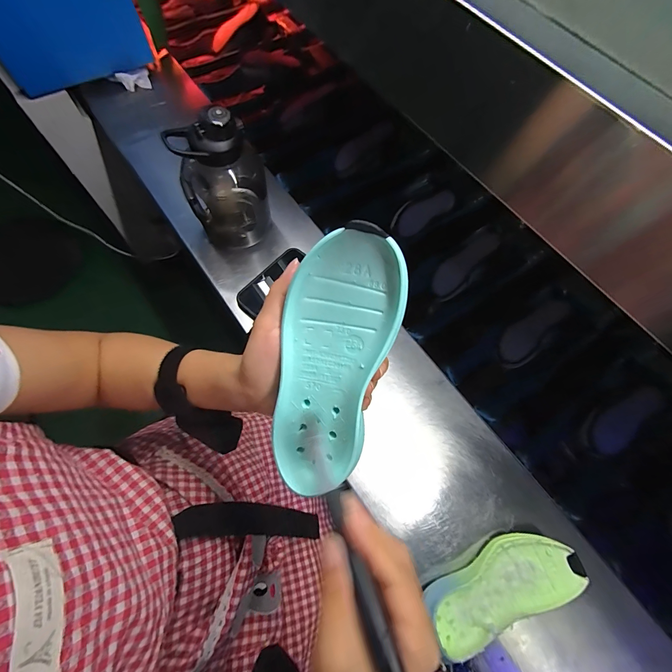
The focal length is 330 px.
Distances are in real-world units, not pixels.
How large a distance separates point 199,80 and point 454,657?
1.39m

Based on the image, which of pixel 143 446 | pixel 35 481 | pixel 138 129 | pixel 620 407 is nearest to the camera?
pixel 35 481

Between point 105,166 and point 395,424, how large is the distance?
111.2 cm

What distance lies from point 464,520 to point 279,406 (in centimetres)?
39.1

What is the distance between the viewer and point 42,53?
0.96 m

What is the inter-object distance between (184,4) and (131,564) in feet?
4.78

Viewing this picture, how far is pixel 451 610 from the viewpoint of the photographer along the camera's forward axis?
42.2 centimetres

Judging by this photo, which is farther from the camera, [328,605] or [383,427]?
[383,427]

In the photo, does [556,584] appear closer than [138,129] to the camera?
Yes

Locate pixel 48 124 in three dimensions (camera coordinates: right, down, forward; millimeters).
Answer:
(-717, -529, 820)

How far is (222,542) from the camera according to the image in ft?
1.17

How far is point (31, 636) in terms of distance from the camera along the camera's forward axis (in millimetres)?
150

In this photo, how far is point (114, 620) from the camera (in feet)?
0.66

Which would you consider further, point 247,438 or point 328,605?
point 247,438

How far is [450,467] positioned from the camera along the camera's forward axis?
51.1cm

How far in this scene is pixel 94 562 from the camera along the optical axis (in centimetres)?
20.0

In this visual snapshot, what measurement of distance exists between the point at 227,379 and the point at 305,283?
0.324 feet

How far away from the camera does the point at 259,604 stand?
1.251ft

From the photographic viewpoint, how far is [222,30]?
3.120 feet

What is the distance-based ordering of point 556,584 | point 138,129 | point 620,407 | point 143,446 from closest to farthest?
1. point 143,446
2. point 556,584
3. point 620,407
4. point 138,129

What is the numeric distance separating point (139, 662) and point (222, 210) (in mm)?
609

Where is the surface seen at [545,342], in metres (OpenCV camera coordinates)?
(0.401, 0.012, 0.628)

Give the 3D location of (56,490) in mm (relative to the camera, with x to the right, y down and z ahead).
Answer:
(-177, 98, 209)
